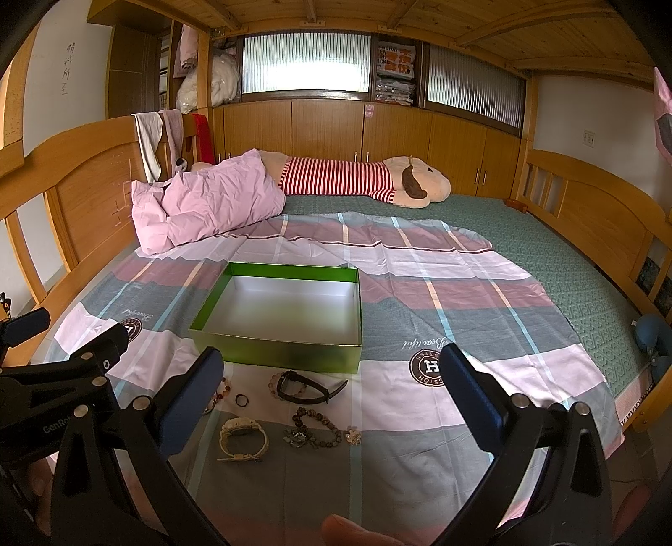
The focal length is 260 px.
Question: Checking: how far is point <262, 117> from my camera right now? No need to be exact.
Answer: 116 cm.

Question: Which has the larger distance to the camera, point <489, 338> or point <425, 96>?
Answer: Point <425, 96>.

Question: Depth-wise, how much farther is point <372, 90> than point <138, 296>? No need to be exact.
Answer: 65 cm.

